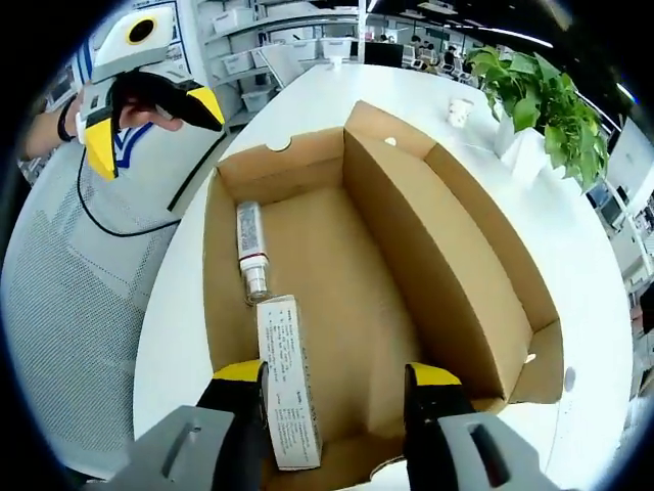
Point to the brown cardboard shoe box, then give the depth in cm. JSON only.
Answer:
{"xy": [337, 276], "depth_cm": 21.6}

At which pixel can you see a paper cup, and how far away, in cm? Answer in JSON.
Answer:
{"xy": [460, 110], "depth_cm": 38.0}

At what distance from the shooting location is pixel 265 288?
0.631ft

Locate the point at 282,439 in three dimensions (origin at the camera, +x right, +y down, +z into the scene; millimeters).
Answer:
(-29, 96, 86)

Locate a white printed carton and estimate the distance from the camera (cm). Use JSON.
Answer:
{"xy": [286, 394], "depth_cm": 10.3}

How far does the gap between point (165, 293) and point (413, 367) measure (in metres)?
0.281

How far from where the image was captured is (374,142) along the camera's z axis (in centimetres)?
21.9

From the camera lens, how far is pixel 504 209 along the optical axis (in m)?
0.273

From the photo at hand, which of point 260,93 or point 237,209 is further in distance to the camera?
point 260,93

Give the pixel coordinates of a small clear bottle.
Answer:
(250,251)

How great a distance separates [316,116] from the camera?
0.418 meters

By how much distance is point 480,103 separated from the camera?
2.063ft

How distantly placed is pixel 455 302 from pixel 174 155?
6.543 ft

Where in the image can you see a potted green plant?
[542,97]

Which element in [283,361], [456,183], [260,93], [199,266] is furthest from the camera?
[260,93]

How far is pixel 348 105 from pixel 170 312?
579mm

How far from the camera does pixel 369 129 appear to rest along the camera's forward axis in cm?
22.4

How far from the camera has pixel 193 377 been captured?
0.163 meters

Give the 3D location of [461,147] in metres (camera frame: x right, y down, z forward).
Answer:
(0.272, -0.248, 0.361)

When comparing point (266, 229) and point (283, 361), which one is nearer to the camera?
point (283, 361)

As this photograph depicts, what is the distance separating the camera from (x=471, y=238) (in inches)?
7.30

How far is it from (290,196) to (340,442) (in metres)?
0.278
